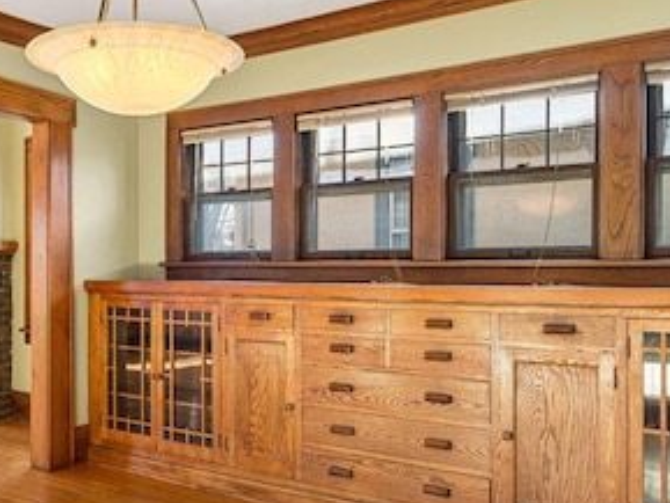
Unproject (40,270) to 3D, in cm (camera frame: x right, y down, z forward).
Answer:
(-186, 11, 456)

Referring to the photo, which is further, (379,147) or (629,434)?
(379,147)

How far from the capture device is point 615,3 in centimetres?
388

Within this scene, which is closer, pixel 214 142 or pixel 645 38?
pixel 645 38

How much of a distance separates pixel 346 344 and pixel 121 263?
78.3 inches

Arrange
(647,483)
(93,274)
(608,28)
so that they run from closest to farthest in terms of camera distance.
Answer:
(647,483) < (608,28) < (93,274)

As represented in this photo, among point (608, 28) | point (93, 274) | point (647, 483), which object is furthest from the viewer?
point (93, 274)

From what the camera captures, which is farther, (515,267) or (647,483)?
(515,267)

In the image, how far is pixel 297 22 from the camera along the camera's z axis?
180 inches

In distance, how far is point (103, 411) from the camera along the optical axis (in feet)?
15.5

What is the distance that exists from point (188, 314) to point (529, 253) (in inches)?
74.2

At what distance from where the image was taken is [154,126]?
525cm

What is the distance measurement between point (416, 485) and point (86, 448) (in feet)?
7.46

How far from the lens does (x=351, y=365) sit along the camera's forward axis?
153 inches

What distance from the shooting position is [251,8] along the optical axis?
433 cm

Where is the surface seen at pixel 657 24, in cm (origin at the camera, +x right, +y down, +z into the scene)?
(142, -102, 379)

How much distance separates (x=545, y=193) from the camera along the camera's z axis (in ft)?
13.4

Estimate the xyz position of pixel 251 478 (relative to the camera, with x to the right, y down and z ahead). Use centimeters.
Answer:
(-47, 127, 414)

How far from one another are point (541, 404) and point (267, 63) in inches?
105

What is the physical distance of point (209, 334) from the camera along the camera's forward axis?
4310 mm

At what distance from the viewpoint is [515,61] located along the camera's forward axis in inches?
161

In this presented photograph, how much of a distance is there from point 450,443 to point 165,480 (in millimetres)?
1795

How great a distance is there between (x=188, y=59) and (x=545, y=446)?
7.53 feet
